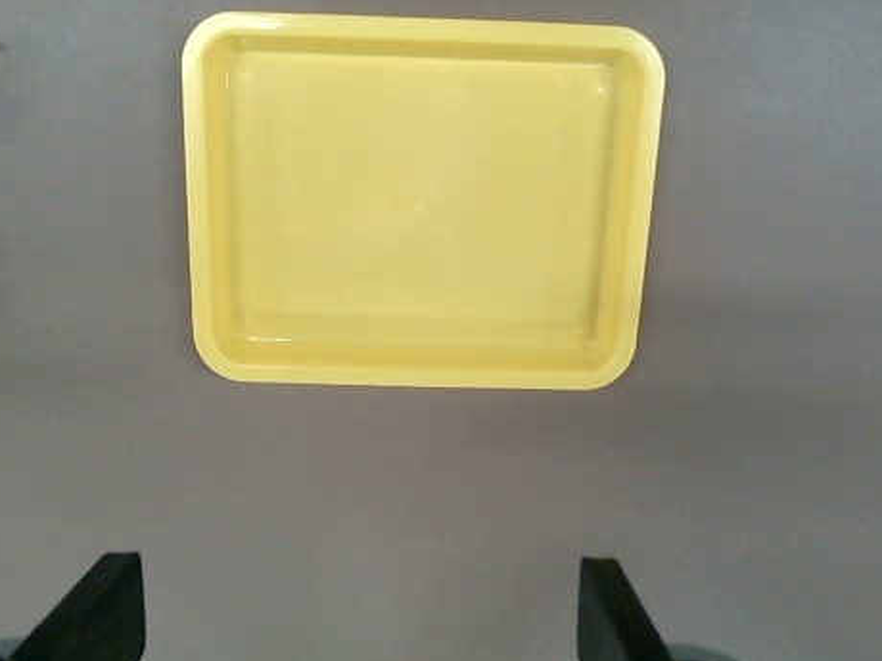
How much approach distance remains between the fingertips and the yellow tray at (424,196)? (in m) 0.41
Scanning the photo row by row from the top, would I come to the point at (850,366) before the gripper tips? yes
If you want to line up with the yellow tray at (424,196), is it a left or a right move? right
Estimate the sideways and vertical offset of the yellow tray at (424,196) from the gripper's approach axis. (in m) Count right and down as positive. [0.02, -0.10]
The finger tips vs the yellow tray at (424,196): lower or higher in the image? lower
